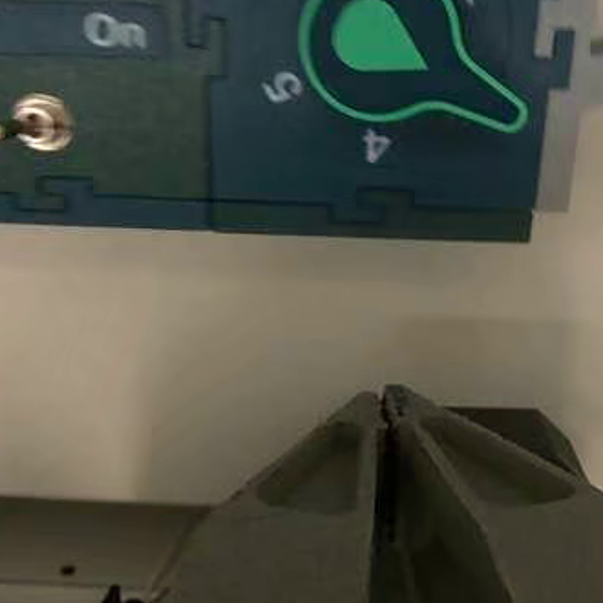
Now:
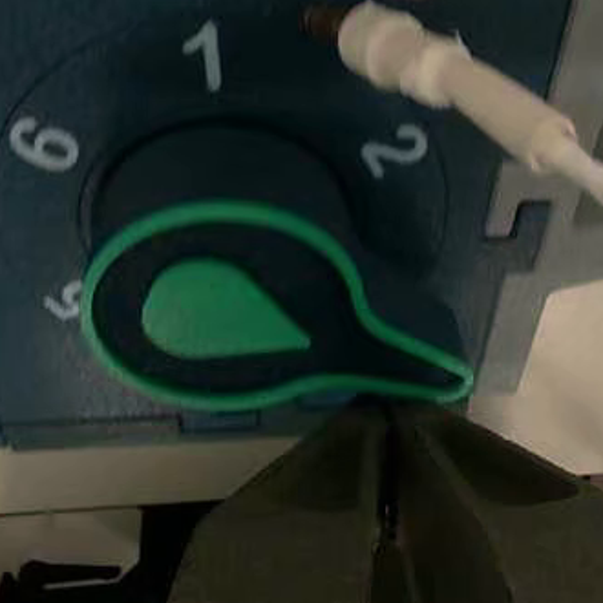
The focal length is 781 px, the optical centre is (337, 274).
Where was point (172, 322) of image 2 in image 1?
[349, 42]
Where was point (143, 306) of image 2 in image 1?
[334, 29]
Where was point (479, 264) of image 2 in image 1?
[532, 78]
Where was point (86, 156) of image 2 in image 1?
out of view
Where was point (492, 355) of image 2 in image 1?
[546, 156]
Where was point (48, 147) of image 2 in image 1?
out of view
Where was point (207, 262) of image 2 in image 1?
out of view
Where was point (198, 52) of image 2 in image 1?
out of view
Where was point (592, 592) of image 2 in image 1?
on the gripper
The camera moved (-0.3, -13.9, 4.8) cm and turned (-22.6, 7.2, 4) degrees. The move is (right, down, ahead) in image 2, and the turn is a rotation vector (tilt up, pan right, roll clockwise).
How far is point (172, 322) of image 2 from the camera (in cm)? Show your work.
Match in image 1: (349, 42)
Lens distortion: small
Without the rotation = (349, 42) rotated by (22.6, -7.2, -4) degrees = (207, -362)
Shift in y = -362 - 322 = -684 px
Pixels from centre = -362 - 274 = -636 px
Depth = (focal length × move down - pixels from centre × move ahead) / shift = (781 × (-13.9) - (-636) × 4.8) / (-684) = (-10855.9 - (-3052.8)) / (-684) = -7803.1 / (-684) = 11.4 cm
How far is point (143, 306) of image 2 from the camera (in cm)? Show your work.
Match in image 1: (334, 29)
Lens distortion: small
Without the rotation = (334, 29) rotated by (22.6, -7.2, -4) degrees = (186, -383)
Shift in y = -383 - 306 = -689 px
Pixels from centre = -383 - 274 = -657 px
Depth = (focal length × move down - pixels from centre × move ahead) / shift = (781 × (-13.9) - (-657) × 4.8) / (-689) = (-10855.9 - (-3153.6)) / (-689) = -7702.3 / (-689) = 11.2 cm
